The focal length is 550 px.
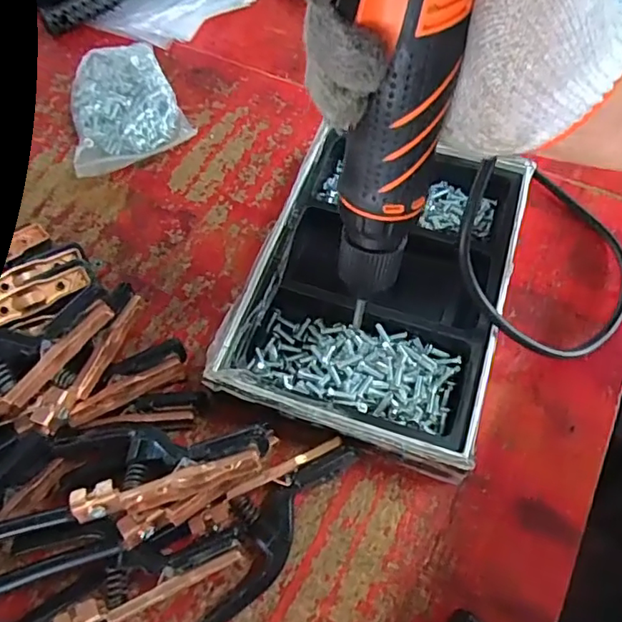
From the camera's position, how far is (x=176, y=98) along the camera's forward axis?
47.5cm

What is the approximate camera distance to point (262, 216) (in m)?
0.42

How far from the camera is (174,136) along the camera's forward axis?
451 mm

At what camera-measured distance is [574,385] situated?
35.3 cm

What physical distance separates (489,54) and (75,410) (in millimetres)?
271

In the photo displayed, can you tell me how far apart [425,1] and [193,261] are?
257 millimetres

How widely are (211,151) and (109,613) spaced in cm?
33.1

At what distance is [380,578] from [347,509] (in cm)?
4.0

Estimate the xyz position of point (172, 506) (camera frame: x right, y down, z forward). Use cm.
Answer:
(-7.1, 10.1, 28.7)

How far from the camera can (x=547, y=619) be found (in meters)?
0.29

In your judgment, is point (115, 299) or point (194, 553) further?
point (115, 299)

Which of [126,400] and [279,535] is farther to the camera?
[126,400]

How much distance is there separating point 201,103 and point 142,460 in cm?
31.9

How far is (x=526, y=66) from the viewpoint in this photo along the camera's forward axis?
194 mm

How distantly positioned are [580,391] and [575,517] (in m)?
0.08

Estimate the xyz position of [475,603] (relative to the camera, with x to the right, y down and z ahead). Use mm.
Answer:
(87, 155, 294)

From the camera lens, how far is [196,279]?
0.39 meters

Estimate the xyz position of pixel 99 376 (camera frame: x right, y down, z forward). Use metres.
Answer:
(-0.125, 0.039, 0.327)

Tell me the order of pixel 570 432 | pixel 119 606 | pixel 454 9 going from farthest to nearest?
pixel 570 432, pixel 119 606, pixel 454 9

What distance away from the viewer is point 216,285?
0.39 metres

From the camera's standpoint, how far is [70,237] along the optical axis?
16.22 inches

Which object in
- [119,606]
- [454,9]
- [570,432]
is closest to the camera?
[454,9]

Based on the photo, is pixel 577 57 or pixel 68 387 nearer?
pixel 577 57
